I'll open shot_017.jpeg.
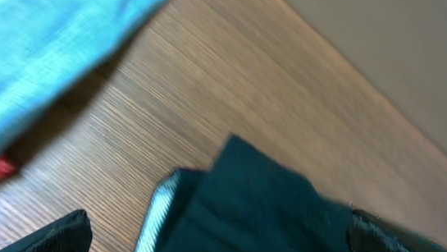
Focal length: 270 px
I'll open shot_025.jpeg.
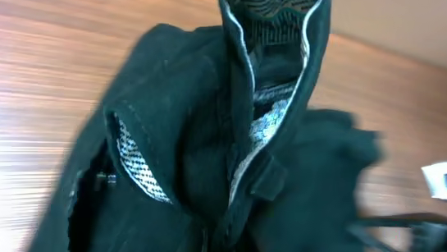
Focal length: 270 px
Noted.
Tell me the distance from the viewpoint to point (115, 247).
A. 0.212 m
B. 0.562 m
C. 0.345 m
A
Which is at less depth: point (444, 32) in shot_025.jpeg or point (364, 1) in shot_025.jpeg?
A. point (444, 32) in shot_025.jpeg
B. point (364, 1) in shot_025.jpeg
B
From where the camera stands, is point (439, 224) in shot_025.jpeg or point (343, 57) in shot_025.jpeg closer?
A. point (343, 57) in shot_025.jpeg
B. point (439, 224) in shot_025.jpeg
B
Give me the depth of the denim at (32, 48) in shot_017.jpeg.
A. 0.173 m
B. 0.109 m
A
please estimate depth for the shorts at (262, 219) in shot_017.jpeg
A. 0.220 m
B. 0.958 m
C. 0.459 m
A
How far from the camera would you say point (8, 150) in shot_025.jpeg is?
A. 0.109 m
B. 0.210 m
B
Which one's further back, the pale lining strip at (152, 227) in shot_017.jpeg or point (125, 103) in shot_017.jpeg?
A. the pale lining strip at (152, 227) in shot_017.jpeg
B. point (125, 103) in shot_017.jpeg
B
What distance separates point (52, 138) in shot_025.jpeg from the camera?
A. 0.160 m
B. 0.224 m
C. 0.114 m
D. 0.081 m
B
